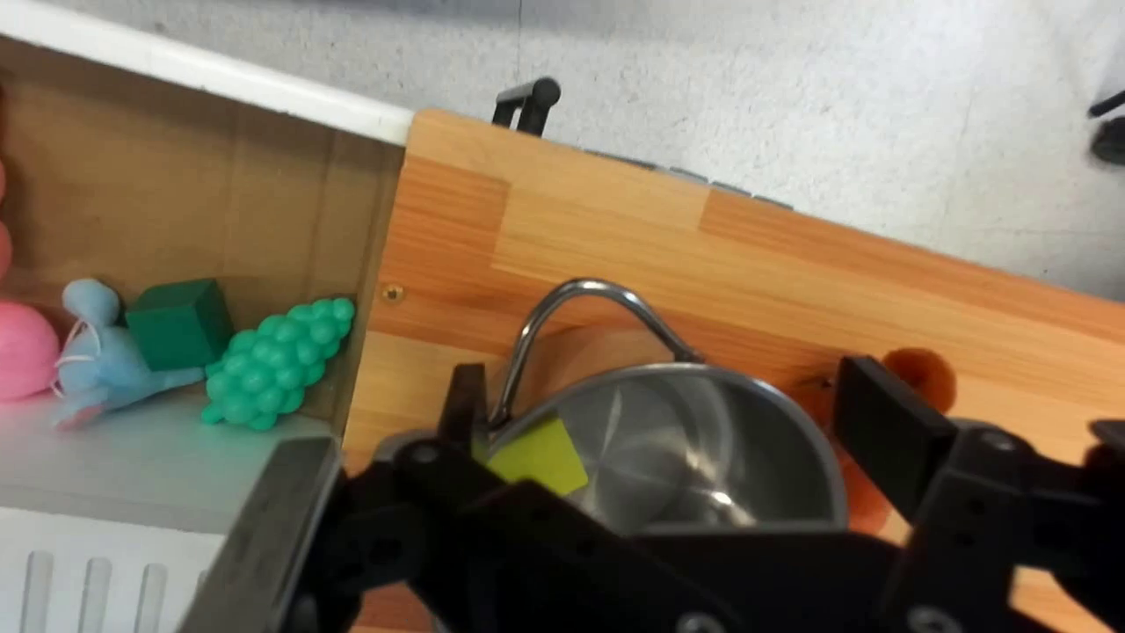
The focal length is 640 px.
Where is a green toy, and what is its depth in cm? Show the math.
Location: (271, 366)
Opposite edges: (225, 419), (327, 299)
Size in pixels = sqrt((327 - 225)^2 + (419 - 299)^2) = 157 px
Actual size: about 7.0 cm
Depth = focal length * actual size / size in pixels = 640 * 7.0 / 157 = 28.5 cm
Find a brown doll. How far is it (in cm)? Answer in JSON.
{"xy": [916, 363], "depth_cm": 21.6}
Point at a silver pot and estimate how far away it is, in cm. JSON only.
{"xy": [705, 451], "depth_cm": 22.0}
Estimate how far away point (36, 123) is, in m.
0.27
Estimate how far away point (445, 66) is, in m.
0.76
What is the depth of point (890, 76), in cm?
84.4
